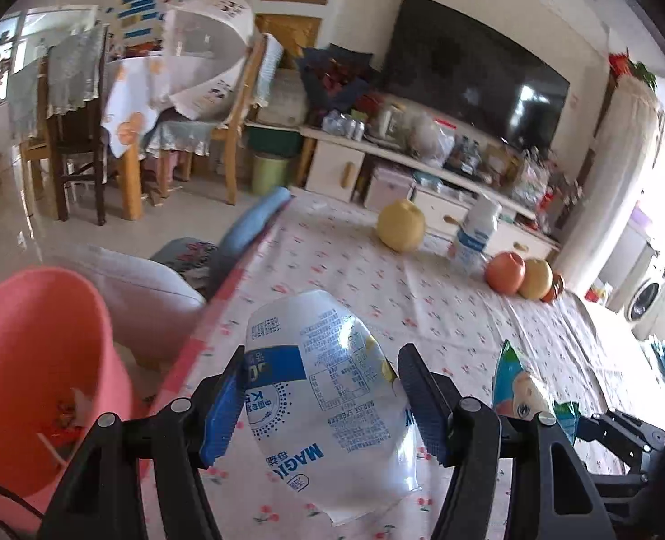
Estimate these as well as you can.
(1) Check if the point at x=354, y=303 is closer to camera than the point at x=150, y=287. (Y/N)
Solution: N
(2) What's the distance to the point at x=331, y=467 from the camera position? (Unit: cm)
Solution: 7.9 centimetres
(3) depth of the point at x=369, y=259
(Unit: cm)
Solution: 39.4 centimetres
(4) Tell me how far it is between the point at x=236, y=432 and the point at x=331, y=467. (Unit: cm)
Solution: 11.9 centimetres
